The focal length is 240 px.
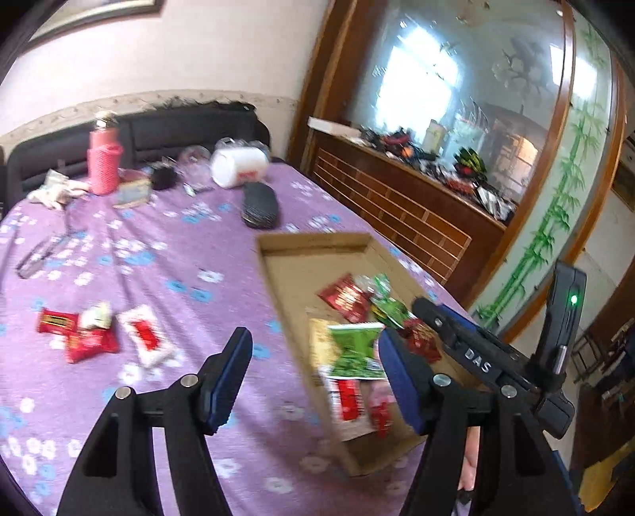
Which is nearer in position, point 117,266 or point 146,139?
point 117,266

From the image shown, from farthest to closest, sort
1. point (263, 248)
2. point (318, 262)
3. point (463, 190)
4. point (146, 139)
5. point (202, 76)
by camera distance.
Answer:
1. point (202, 76)
2. point (146, 139)
3. point (463, 190)
4. point (318, 262)
5. point (263, 248)

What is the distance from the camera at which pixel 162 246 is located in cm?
30.0

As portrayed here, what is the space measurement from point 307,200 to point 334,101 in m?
1.14

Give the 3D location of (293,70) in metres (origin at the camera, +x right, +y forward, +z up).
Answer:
(-0.172, 1.395, 1.488)

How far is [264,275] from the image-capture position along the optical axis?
27.0cm

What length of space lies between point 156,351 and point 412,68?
4.875ft

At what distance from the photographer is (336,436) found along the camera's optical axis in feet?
0.52

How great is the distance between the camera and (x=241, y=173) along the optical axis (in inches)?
18.84

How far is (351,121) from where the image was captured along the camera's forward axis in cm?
138.3

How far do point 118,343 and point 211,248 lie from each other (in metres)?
0.19

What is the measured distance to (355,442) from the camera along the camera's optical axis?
17.3 cm

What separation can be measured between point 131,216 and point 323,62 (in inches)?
63.36

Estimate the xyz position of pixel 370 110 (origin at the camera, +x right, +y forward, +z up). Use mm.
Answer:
(332, 1240, 953)

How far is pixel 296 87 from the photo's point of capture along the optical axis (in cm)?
151.7

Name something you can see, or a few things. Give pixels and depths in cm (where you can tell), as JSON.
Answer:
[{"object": "pink bottle", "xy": [104, 163]}, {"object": "green packet", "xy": [355, 349], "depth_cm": 21.4}, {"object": "black case", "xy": [260, 205], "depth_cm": 40.7}, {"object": "white jar", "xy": [238, 167], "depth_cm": 46.7}, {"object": "shallow cardboard box", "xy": [278, 278], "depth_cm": 32.0}]

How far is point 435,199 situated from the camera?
0.85 m

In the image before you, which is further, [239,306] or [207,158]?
[207,158]
